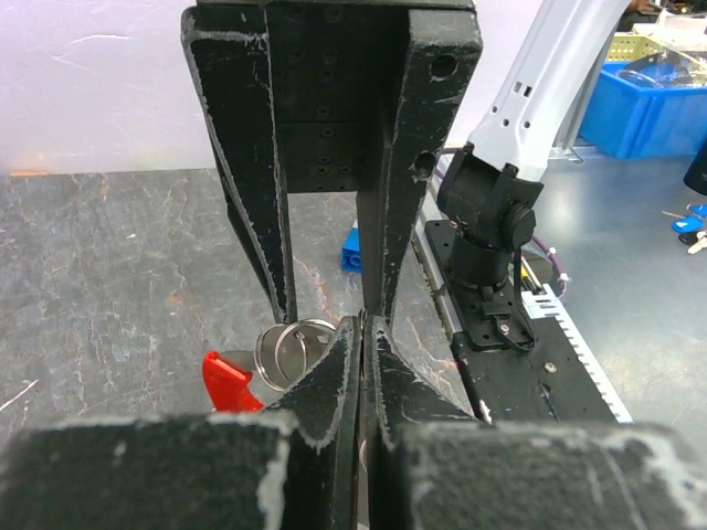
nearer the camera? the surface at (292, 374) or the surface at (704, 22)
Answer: The surface at (292, 374)
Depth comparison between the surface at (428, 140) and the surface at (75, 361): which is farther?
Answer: The surface at (75, 361)
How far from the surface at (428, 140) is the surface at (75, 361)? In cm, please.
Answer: About 41.1 cm
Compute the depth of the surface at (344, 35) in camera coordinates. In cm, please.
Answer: About 13.5 cm
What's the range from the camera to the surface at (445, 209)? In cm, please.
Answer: About 45.1 cm
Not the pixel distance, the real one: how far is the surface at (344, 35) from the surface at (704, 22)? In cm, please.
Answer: About 109.0 cm
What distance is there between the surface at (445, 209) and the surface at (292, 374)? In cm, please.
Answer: About 32.3 cm
